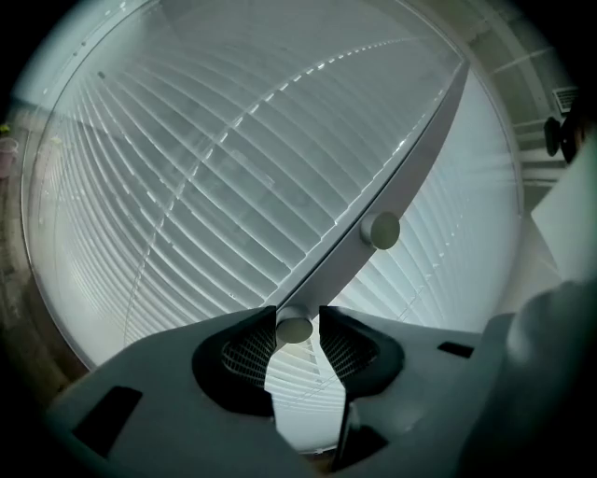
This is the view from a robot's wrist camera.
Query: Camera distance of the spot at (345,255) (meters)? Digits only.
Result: 0.113
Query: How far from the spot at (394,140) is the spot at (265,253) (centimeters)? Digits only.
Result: 19.3
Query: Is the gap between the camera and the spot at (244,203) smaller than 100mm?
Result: No
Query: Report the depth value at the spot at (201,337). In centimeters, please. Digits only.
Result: 4.8
